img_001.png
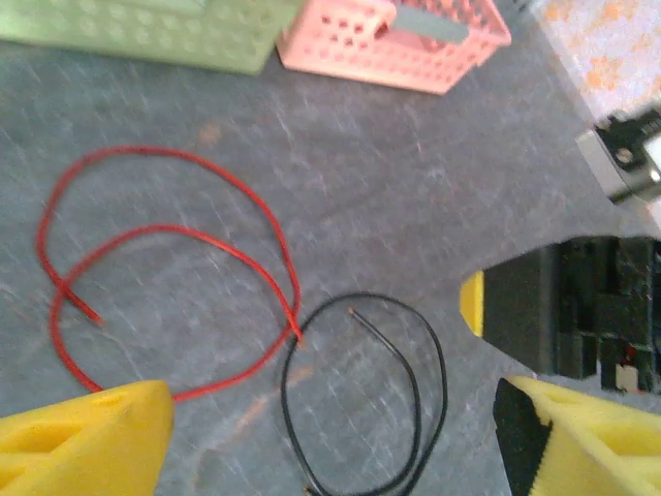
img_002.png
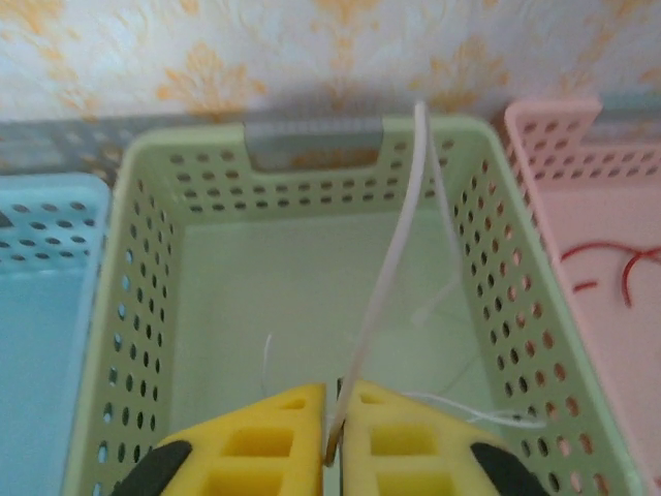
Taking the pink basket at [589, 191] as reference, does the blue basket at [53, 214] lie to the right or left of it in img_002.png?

left

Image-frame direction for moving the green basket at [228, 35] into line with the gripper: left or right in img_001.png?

right

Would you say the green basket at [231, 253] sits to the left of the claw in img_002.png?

yep

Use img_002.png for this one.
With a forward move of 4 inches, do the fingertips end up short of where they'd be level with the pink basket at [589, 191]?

yep

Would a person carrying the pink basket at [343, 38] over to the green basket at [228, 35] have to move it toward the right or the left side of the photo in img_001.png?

left

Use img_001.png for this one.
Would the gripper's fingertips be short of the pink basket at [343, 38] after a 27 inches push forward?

nope

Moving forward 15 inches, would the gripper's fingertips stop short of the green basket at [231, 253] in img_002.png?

nope

